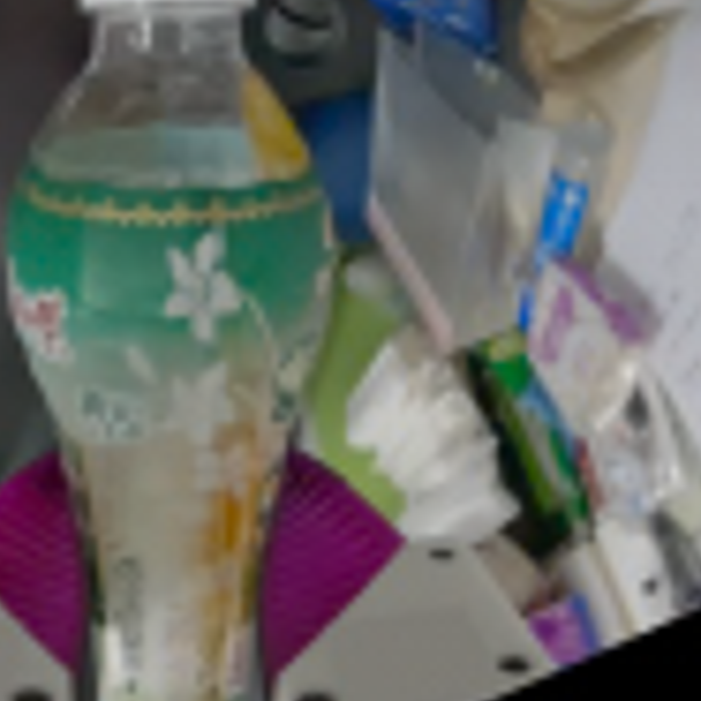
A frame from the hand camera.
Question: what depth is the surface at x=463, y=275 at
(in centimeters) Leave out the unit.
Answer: 34.7

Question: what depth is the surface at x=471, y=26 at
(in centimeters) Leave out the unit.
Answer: 30.9

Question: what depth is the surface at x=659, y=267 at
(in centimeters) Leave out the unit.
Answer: 25.9

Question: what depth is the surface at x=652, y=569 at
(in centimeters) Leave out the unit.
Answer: 29.1

